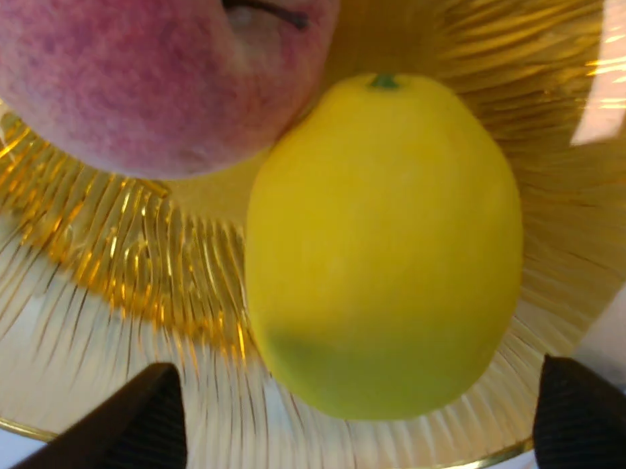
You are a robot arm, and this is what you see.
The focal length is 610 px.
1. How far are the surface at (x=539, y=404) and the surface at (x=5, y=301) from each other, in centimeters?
roughly 14.4 centimeters
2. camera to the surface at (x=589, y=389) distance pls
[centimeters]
It's about 10.4 centimeters away.
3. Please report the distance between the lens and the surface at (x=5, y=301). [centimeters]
It's roughly 17.5 centimeters from the lens.
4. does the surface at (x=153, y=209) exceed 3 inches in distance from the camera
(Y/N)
Y.
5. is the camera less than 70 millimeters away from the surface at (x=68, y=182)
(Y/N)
N.
